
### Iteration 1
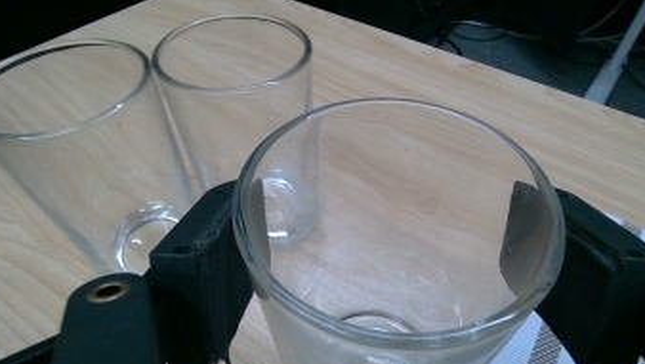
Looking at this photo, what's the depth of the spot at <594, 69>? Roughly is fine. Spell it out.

one hundred forty-nine centimetres

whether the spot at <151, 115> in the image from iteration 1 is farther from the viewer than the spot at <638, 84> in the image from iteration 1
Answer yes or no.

no


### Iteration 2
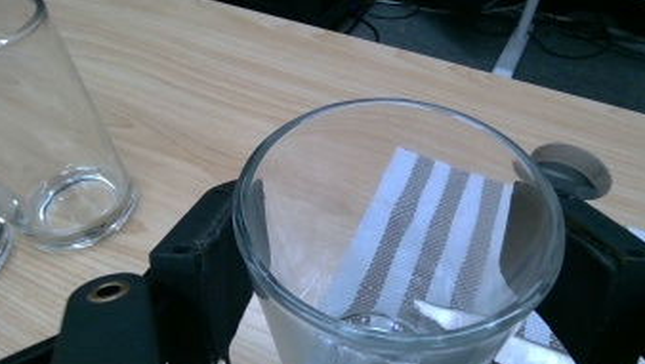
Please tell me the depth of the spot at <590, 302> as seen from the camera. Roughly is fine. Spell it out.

seven centimetres

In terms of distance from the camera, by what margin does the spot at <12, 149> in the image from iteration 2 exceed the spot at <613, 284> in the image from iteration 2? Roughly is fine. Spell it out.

eleven centimetres

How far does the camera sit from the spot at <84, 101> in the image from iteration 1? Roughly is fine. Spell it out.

nineteen centimetres

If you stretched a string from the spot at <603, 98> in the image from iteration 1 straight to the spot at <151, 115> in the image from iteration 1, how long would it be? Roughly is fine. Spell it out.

one hundred fifty-seven centimetres

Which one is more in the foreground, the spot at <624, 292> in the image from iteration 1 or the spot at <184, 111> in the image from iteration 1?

the spot at <624, 292> in the image from iteration 1

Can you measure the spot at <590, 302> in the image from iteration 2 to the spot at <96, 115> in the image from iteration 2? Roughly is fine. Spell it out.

twenty-one centimetres

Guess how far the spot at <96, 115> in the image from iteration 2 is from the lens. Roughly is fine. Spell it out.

twenty centimetres

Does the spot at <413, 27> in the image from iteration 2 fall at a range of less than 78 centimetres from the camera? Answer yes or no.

no

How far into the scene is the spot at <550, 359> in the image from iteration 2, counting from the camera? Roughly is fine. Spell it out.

seventeen centimetres

